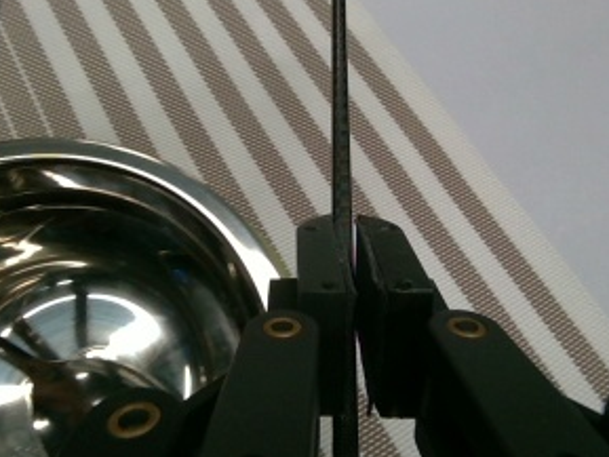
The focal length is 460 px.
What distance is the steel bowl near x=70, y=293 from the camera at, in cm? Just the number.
15.5
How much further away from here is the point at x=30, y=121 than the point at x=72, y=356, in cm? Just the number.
4.4
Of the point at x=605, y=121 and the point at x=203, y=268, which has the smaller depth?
point at x=203, y=268
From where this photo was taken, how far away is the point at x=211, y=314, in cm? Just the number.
13.7
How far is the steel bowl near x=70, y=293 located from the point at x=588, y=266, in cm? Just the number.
20.6
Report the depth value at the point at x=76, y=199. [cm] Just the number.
13.7
